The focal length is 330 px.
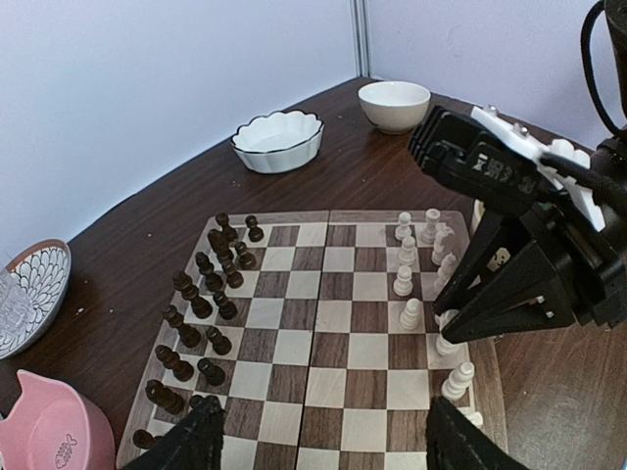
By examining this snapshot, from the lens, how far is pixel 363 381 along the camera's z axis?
0.727ft

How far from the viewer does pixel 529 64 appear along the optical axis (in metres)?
0.489

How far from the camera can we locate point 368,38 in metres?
0.721

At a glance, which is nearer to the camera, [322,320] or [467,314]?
[467,314]

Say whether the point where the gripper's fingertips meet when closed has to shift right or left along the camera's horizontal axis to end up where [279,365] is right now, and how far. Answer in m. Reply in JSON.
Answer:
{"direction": "left", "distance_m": 0.034}

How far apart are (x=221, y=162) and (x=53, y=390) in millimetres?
414

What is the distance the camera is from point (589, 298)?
0.128 meters

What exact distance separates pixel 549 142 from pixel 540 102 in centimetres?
11.7

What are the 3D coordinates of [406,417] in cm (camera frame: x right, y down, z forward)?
(5.6, 11.7, 19.9)

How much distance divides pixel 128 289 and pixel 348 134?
40.4 centimetres

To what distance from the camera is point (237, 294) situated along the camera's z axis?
290 mm

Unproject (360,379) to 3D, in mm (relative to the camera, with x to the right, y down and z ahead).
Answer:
(27, 97, 223)

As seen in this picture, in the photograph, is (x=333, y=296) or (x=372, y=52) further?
(x=372, y=52)

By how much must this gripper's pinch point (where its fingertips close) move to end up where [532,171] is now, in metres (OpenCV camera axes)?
(0.078, -0.081, 0.012)

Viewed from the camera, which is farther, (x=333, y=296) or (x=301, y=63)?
(x=301, y=63)

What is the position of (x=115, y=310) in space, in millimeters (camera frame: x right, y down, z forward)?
(-237, 75, 322)

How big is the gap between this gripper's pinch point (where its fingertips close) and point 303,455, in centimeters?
12.9

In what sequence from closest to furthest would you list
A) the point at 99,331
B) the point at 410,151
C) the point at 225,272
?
the point at 410,151 < the point at 225,272 < the point at 99,331

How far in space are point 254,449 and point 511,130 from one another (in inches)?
9.20

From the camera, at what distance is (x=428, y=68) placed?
0.664m

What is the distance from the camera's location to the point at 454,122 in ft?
0.344

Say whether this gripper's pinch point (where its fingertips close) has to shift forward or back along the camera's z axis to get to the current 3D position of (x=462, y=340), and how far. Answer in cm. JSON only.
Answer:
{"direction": "forward", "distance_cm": 8.5}

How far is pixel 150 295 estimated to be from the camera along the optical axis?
0.333 metres

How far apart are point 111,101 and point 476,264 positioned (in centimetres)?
54.1

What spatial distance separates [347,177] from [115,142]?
38.0 centimetres

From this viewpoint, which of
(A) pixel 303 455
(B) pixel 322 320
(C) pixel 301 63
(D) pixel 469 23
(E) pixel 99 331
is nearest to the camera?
(A) pixel 303 455

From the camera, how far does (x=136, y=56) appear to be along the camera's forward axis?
409 mm
